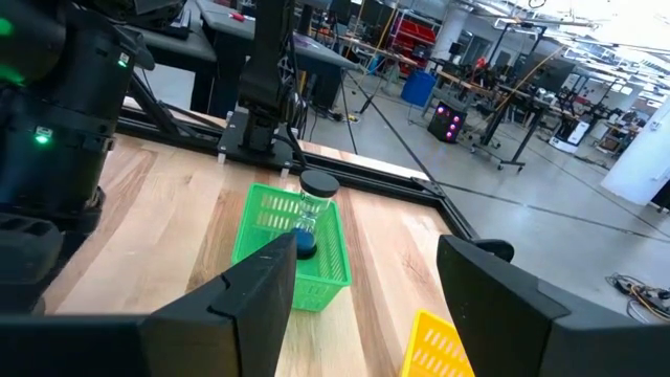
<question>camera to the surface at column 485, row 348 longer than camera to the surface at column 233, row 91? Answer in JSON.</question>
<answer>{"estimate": false}</answer>
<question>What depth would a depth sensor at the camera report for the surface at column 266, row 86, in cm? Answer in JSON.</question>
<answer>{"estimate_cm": 51.1}</answer>
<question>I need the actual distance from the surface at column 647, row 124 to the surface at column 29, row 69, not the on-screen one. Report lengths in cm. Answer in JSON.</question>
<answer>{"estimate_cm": 603.9}</answer>
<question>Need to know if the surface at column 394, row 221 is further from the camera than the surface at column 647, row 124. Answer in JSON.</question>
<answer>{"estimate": false}</answer>
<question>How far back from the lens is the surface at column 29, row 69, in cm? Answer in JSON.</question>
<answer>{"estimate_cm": 17.2}</answer>
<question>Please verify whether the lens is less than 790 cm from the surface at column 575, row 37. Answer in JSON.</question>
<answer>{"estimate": true}</answer>
